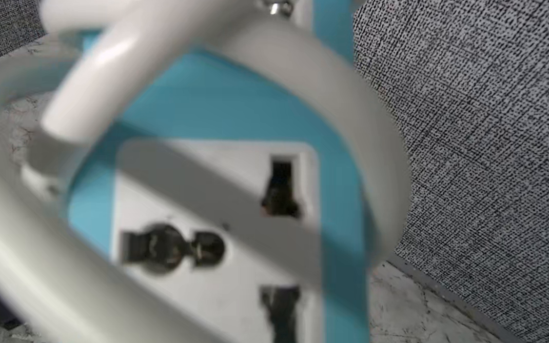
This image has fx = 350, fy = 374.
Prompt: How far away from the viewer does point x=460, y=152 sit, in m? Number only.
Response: 0.437

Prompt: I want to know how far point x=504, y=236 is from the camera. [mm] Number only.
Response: 465

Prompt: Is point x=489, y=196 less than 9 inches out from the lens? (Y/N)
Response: N

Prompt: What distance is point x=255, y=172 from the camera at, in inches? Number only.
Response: 2.4

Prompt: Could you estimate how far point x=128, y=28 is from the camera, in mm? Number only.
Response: 47

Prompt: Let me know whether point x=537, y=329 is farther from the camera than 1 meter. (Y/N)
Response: N

